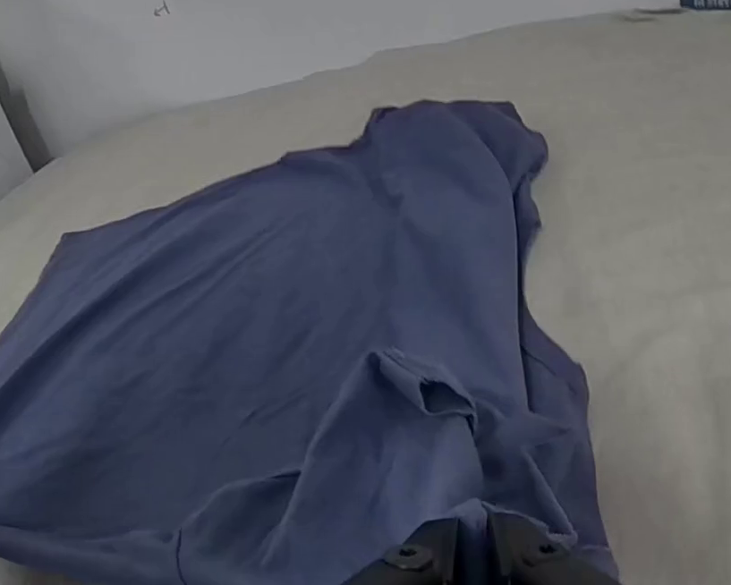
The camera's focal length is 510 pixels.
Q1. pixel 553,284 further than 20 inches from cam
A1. nope

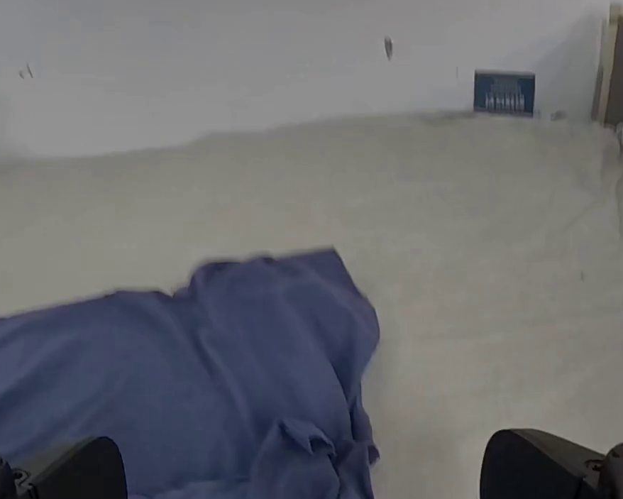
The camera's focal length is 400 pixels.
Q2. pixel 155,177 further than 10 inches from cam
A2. yep

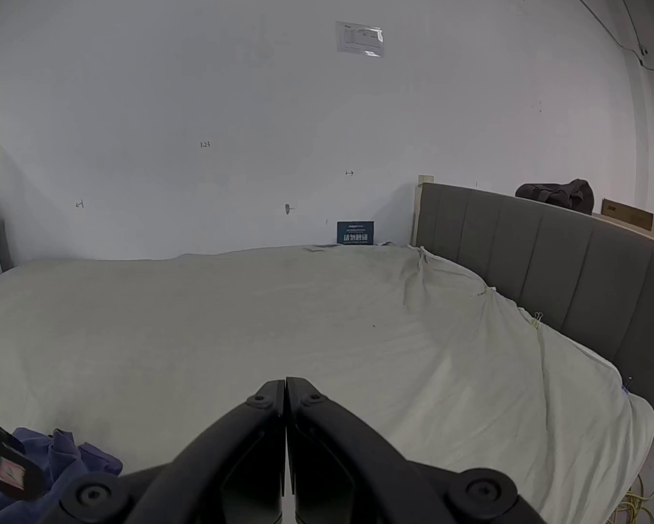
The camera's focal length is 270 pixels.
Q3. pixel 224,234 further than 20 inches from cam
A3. yep

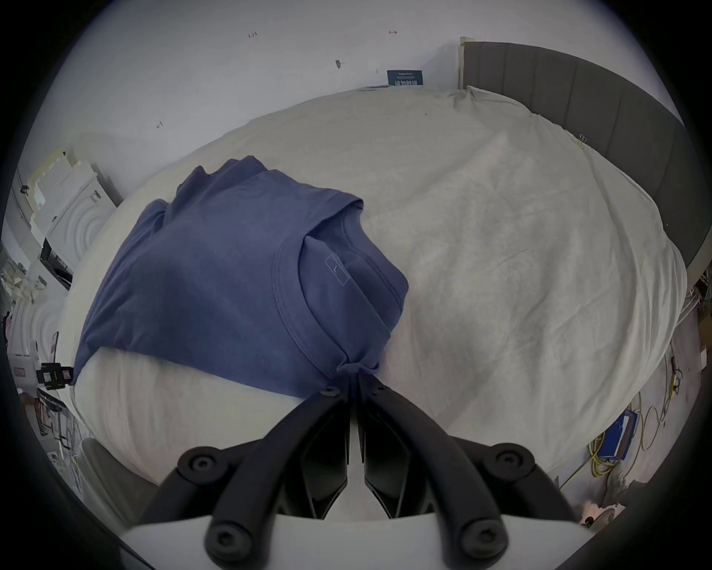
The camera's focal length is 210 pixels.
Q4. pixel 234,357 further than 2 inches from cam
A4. yep

